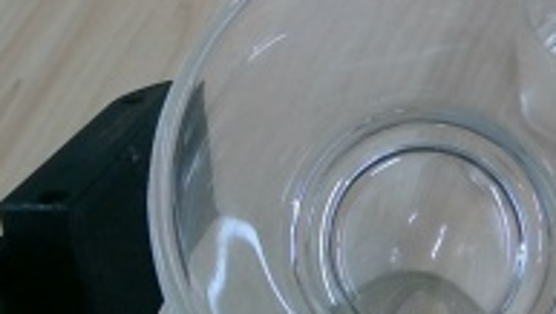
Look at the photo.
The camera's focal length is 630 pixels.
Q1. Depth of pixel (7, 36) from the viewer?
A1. Roughly 35 centimetres.

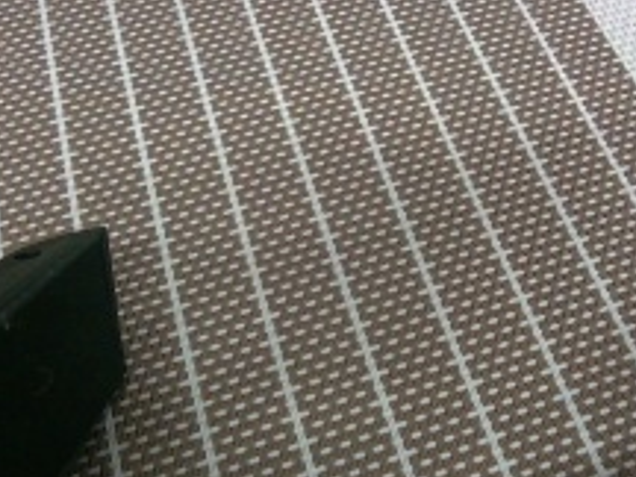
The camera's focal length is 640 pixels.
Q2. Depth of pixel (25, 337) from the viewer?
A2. Roughly 7 centimetres.

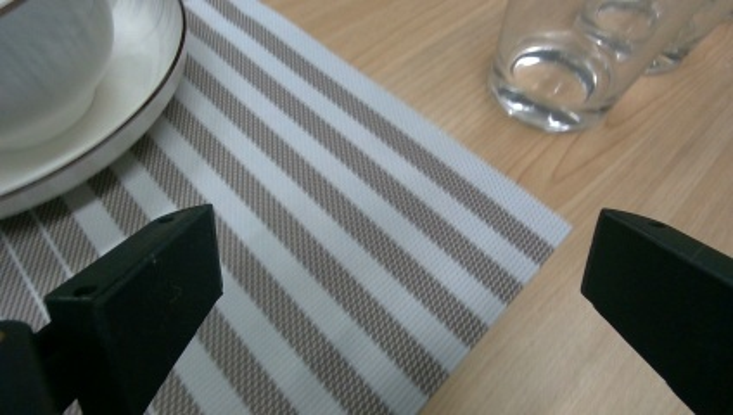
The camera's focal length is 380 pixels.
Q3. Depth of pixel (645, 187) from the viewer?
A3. Roughly 17 centimetres.

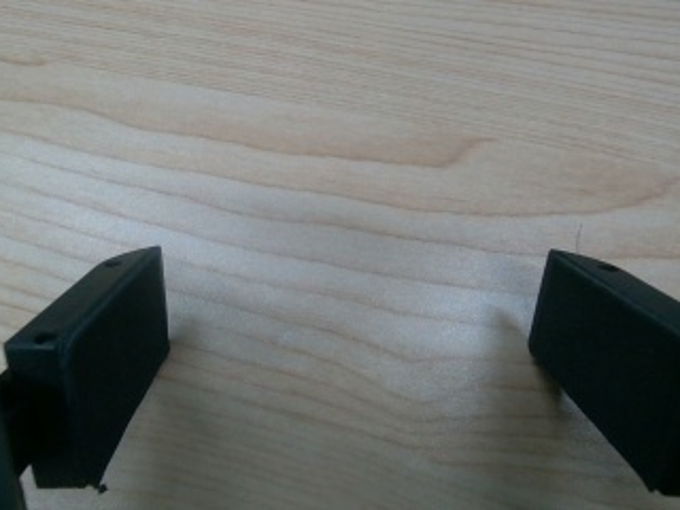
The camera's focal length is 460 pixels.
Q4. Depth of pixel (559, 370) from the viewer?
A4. Roughly 9 centimetres.

